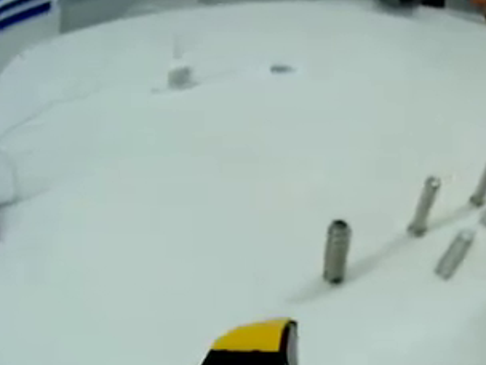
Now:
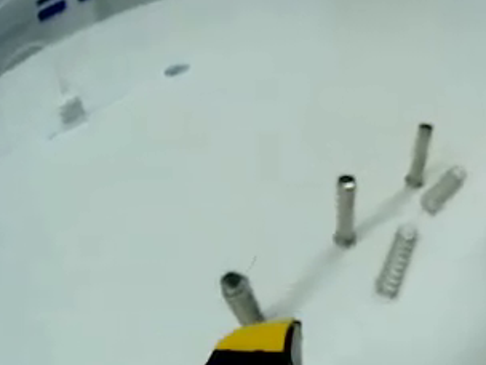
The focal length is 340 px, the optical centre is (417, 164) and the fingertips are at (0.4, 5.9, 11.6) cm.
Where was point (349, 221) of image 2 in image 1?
[425, 215]
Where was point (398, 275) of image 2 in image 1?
[454, 264]
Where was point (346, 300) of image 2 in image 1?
[408, 275]
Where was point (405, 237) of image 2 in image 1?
[464, 239]
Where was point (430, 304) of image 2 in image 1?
[474, 292]
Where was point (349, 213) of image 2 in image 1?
[426, 208]
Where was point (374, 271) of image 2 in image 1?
[436, 258]
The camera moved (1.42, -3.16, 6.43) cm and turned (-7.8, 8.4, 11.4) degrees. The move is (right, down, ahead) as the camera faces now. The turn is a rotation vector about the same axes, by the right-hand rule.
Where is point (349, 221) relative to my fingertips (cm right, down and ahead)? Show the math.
Match in image 1: (425, 215)
Lens distortion: small
Corrected for the turn = (425, 215) rotated by (7.8, -8.4, -11.4) degrees = (381, 171)
Shift in y = 171 - 221 = -50 px
Pixels from centre = 171 - 164 = 7 px
Depth = (focal length * move down - pixels from centre * move ahead) / shift = (340 * (-3.16) - 7 * 6.43) / (-50) = (-1074.4 - 45.01) / (-50) = -1119.41 / (-50) = 22.4 cm
Right of the camera = (x - centre x) * depth / focal length = (349 - 417) * 22.4 / 340 = -4.5 cm
Down from the camera = (y - centre y) * depth / focal length = (221 - 164) * 22.4 / 340 = 3.8 cm
Offset = (right, down, depth) - fingertips = (-4.5, 3.8, 22.4) - (0.4, 5.9, 11.6) = (-4.9, -2.1, 10.8) cm
Would closing now pinch that exact spot? no
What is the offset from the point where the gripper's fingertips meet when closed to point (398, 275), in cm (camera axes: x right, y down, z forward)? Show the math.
Match in image 1: (454, 264)
Lens distortion: small
Corrected for the turn = (454, 264) rotated by (7.8, -8.4, -11.4) degrees = (418, 211)
Shift in y = 211 - 275 = -64 px
Pixels from centre = 211 - 164 = 47 px
Depth = (focal length * move down - pixels from centre * move ahead) / shift = (340 * (-3.16) - 47 * 6.43) / (-64) = (-1074.4 - 302.21) / (-64) = -1376.61 / (-64) = 21.5 cm
Right of the camera: about -1.3 cm
Down from the camera: about 7.2 cm
Offset = (right, down, depth) - fingertips = (-1.3, 7.2, 21.5) - (0.4, 5.9, 11.6) = (-1.7, 1.3, 9.9) cm
Would closing now pinch that exact spot? no
